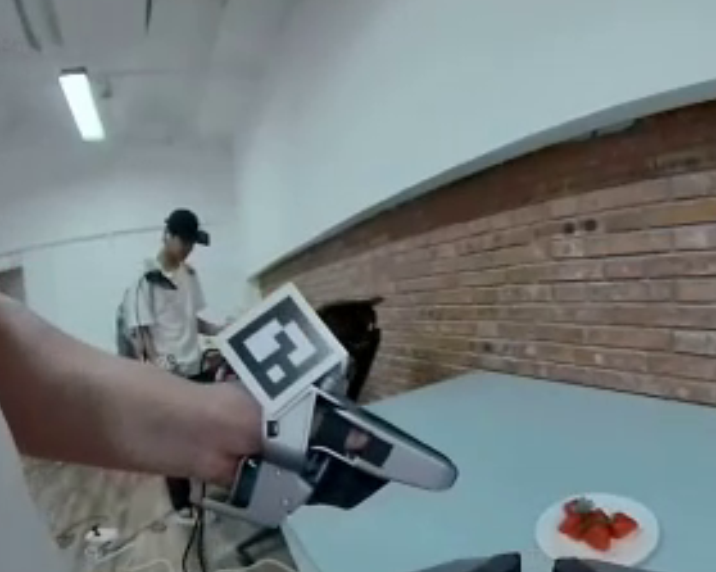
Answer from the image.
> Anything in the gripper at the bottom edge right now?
Nothing, it looks empty
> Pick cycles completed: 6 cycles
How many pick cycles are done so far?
6 pick cycles have been completed.
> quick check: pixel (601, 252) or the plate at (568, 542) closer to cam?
The plate at (568, 542).
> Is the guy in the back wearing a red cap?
No, his cap is black.
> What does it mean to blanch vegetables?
Boil briefly, then chill in ice water
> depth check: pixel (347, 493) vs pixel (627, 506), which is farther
Pixel (627, 506).
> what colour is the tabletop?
Light blue
